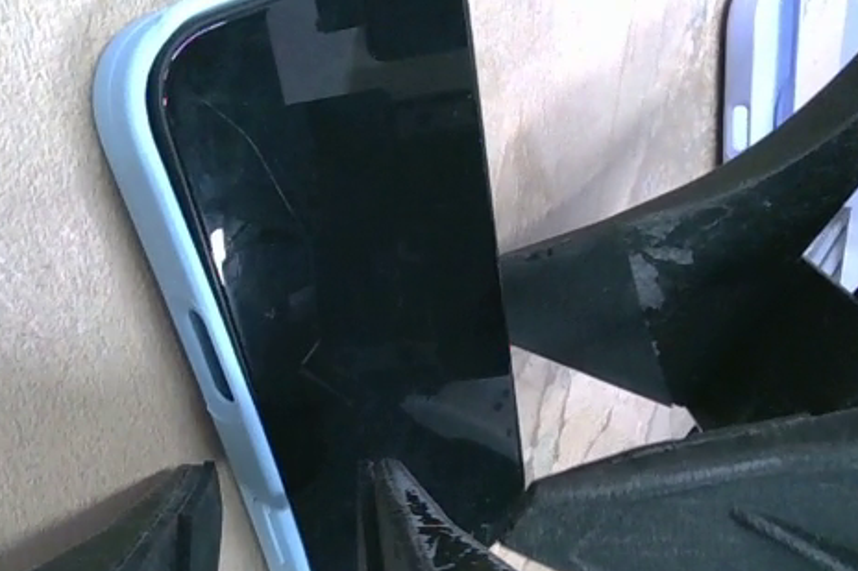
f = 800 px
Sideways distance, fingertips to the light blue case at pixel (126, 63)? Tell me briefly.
Probably 0.02 m left.
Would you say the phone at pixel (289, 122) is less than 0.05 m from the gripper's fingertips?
no
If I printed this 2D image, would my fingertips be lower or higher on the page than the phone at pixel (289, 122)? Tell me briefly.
In the 2D image, the fingertips appear lower than the phone at pixel (289, 122).
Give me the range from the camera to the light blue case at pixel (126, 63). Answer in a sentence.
That's 0.11 m.
